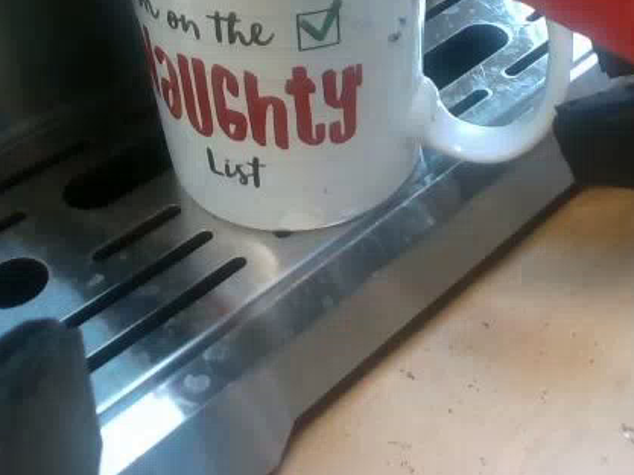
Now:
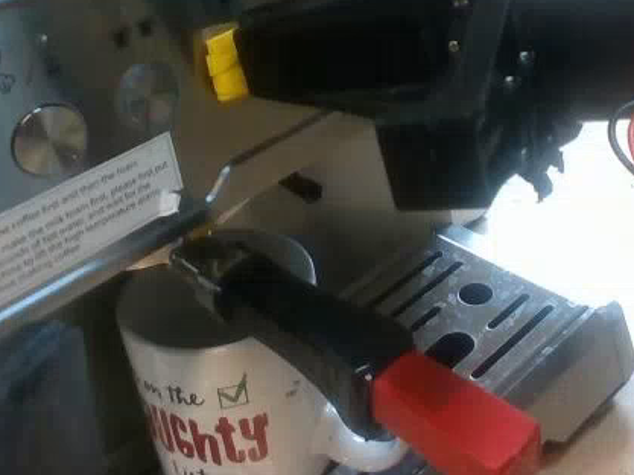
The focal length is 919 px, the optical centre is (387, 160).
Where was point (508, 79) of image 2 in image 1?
out of view
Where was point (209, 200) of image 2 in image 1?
out of view
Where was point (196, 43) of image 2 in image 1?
out of view
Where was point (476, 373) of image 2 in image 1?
[512, 70]
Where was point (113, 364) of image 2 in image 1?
out of view
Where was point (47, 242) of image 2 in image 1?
out of view
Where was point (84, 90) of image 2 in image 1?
out of view
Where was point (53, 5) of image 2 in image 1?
out of view
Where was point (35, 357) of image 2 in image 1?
on the gripper
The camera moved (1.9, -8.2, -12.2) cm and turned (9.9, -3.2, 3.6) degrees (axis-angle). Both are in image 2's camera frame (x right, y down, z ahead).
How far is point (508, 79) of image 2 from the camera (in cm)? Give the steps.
Match in image 1: out of view, so can't triangulate
Depth by eye: about 20.3 cm
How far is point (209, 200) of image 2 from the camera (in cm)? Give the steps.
Match in image 1: out of view, so can't triangulate
Depth by eye: about 28.0 cm
